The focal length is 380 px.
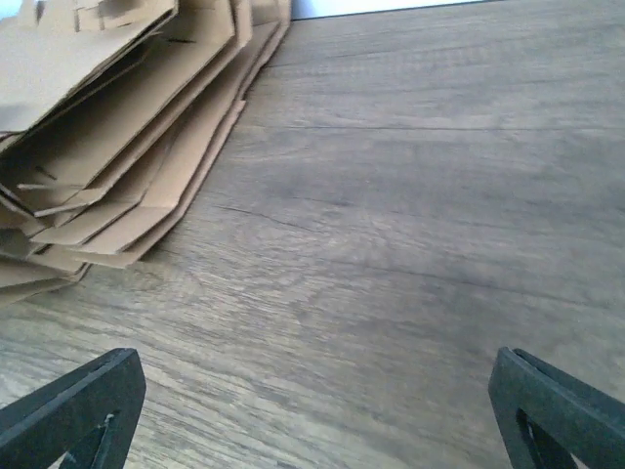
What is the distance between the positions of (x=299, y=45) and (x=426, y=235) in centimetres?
26.5

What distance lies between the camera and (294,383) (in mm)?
201

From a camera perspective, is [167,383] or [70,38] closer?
[167,383]

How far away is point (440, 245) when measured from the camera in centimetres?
22.4

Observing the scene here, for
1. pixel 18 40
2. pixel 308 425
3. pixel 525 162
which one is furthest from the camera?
pixel 18 40

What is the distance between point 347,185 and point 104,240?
173 mm

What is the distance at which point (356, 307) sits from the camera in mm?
216

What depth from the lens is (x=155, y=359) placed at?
0.23 m

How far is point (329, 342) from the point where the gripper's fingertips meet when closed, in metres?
0.12

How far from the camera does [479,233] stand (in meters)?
0.22

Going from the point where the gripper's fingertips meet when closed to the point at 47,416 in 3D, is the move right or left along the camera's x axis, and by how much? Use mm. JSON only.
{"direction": "left", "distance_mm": 45}

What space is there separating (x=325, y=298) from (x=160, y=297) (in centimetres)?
11.4

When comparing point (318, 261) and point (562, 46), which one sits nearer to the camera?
point (318, 261)

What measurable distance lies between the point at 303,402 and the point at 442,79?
0.26m

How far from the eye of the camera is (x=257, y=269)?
0.813ft

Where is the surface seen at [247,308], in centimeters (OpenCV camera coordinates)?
(-3.9, 4.5, 23.3)

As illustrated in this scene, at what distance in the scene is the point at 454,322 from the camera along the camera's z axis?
0.20 metres

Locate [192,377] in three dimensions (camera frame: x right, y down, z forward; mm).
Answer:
(-68, 82, 217)

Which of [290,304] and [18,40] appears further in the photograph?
[18,40]

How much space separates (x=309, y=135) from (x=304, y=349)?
0.17 m

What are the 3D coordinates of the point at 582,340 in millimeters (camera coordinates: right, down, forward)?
(128, 50, 178)

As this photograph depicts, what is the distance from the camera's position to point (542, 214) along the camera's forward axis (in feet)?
0.72

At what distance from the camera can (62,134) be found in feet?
1.14

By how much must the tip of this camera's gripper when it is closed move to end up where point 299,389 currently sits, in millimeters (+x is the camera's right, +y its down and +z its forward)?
(-7, 47, 103)

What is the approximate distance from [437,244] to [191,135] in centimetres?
22.4

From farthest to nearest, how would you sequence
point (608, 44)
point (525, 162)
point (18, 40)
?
point (18, 40) > point (608, 44) > point (525, 162)

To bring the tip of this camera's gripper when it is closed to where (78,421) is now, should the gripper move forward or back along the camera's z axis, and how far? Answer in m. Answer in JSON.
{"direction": "back", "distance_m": 0.025}
